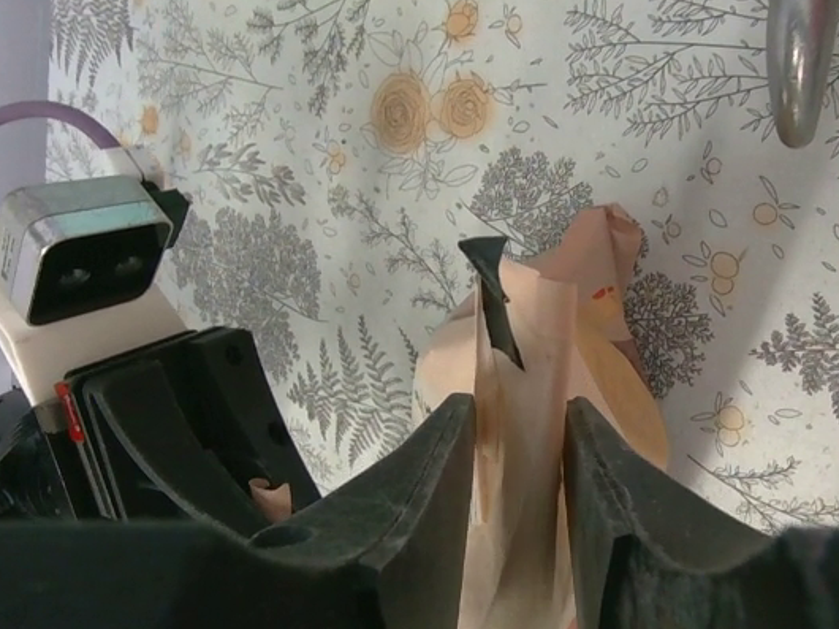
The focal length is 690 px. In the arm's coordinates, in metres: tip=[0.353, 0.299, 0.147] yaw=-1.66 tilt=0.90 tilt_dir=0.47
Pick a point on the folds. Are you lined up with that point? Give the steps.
Folds: at (540, 331)
Going straight down, the gripper lands at: (724, 324)
Offset right in the picture ≈ 0.016 m, after correcting for the viewing angle (in raw pixels, the point is left of the landing spot)
Offset up in the picture ≈ 0.021 m
Picture right, in the arm's axes = (cos(yaw), sin(yaw)) = (cos(-1.66), sin(-1.66)) = (-0.089, -0.996)
Picture up, in the arm's axes = (-sin(yaw), cos(yaw)) = (0.996, -0.089)
Move = offset right * picture right + offset up * picture up = 0.016 * (-0.089, -0.996) + 0.021 * (0.996, -0.089) = (0.019, -0.018) m
Target = tip + move = (0.353, 0.299) + (0.019, -0.018) = (0.372, 0.281) m
Length of the move = sqrt(0.019^2 + (-0.018)^2) = 0.026 m
Lined up (within 0.02 m)? 0.026 >= 0.02, so no
